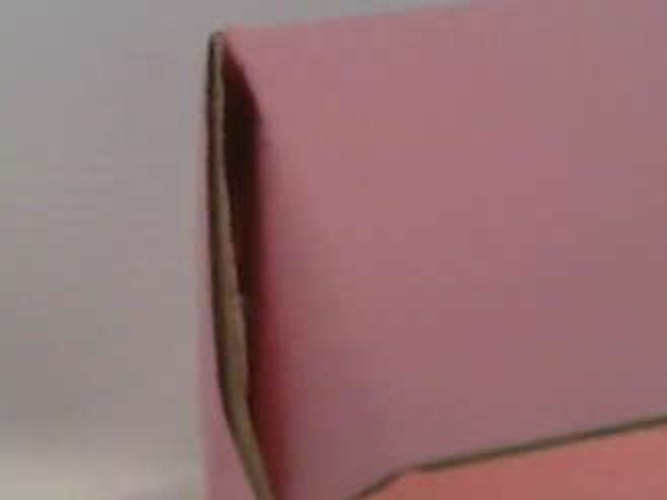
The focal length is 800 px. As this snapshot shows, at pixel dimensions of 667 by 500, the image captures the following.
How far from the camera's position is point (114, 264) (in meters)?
0.19

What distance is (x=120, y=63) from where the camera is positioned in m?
0.20

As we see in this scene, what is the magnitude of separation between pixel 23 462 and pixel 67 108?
0.09 meters

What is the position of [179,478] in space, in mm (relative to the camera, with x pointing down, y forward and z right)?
(54, 183, -36)

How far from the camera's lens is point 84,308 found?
0.18 meters

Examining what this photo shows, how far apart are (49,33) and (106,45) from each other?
0.57 inches

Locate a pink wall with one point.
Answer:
(568, 235)

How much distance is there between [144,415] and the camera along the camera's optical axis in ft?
0.60

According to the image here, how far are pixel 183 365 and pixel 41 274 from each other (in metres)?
0.04

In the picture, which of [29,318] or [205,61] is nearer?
[29,318]

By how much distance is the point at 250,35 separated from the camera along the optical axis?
0.21 m

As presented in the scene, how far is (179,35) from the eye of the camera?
0.678 feet

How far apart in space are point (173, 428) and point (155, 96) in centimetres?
8.4

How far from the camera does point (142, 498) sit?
179mm

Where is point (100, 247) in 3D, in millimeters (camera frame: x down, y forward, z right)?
(-1, 188, -57)

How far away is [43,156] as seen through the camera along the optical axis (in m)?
0.19
